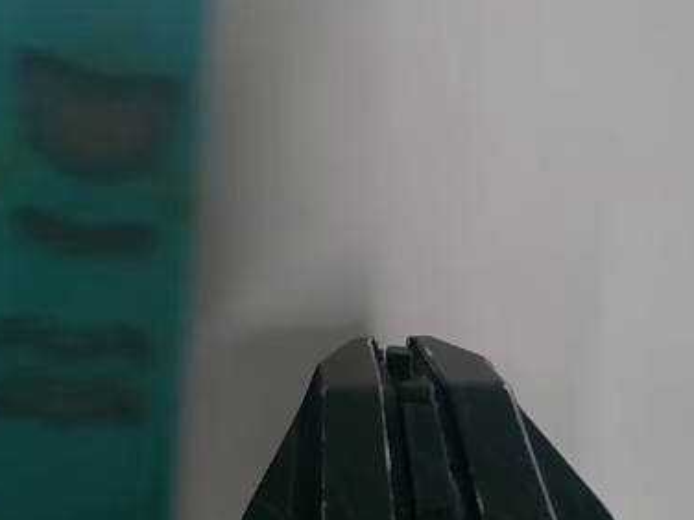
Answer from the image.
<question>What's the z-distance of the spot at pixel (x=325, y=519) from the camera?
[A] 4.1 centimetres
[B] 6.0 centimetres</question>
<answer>[B] 6.0 centimetres</answer>
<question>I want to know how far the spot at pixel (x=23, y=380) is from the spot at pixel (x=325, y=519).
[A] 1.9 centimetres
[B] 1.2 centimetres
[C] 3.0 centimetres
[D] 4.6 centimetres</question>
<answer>[D] 4.6 centimetres</answer>
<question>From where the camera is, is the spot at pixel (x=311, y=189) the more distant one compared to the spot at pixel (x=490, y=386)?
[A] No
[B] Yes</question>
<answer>[B] Yes</answer>
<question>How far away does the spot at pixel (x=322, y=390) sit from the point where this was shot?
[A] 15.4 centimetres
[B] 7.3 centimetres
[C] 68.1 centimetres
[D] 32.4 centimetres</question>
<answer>[B] 7.3 centimetres</answer>
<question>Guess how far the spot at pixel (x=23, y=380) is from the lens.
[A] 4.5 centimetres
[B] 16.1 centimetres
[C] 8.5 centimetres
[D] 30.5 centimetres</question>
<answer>[C] 8.5 centimetres</answer>
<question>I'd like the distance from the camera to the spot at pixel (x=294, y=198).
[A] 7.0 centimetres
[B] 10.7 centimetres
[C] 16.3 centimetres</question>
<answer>[B] 10.7 centimetres</answer>
